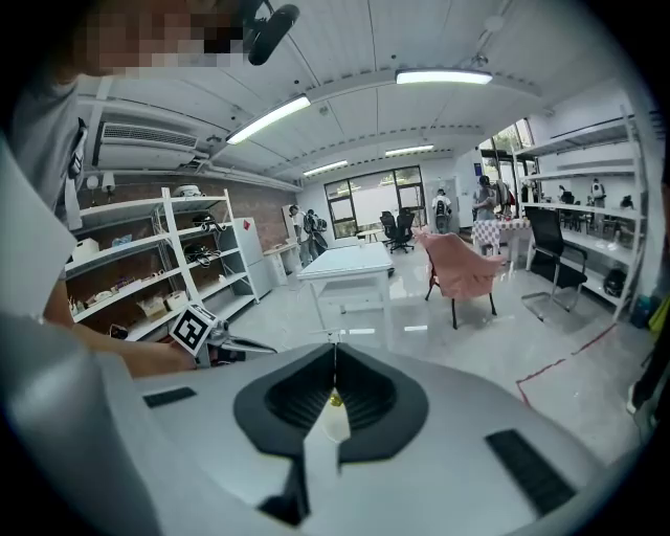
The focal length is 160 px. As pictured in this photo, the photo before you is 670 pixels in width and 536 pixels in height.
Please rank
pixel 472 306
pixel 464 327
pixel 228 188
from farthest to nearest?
1. pixel 228 188
2. pixel 472 306
3. pixel 464 327

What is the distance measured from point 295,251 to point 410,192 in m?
3.824

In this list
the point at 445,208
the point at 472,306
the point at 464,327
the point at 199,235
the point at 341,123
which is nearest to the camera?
the point at 464,327

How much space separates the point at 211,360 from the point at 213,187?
3409 millimetres

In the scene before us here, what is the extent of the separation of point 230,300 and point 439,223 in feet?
17.196

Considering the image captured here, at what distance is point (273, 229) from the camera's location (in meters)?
4.058

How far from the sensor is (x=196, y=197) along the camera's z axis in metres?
1.534

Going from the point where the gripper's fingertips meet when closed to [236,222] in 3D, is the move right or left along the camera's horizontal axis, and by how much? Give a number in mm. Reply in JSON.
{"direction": "left", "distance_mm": 1625}

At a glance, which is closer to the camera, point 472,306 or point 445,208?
point 472,306

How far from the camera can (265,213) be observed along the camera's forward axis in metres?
3.779

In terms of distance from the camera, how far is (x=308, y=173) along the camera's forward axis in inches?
146.86

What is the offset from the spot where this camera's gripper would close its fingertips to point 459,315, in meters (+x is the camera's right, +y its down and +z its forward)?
(1.184, 0.431, 1.168)

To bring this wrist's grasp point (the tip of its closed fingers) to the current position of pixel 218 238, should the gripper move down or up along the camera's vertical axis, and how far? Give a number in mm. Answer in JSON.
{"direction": "up", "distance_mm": 522}

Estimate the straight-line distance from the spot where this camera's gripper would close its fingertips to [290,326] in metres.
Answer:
1.842

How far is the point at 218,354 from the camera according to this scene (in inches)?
8.41

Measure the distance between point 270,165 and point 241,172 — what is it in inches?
40.43

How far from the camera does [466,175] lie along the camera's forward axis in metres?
3.612

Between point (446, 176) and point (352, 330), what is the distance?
5.174 meters

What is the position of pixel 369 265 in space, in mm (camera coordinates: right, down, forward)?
(185, -2, 917)

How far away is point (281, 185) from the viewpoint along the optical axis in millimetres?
3895

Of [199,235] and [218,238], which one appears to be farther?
[218,238]

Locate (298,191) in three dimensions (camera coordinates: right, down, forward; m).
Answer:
(-1.249, -2.419, 4.752)

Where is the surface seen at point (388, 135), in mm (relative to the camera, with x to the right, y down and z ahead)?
(1113, -2827, 2766)

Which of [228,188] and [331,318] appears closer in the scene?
[331,318]

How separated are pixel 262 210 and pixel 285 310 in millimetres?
2793

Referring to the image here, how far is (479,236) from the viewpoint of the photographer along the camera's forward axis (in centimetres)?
190.8

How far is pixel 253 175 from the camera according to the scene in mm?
2926
